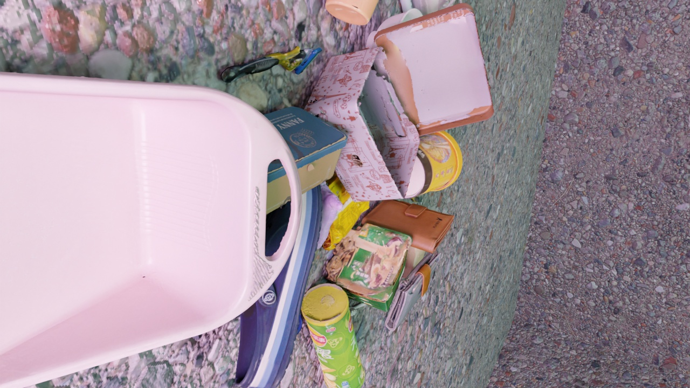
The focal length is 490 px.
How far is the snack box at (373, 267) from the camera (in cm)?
80.7
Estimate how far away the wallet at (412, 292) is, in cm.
86.0
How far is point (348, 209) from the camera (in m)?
0.709
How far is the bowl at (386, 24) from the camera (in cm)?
74.1
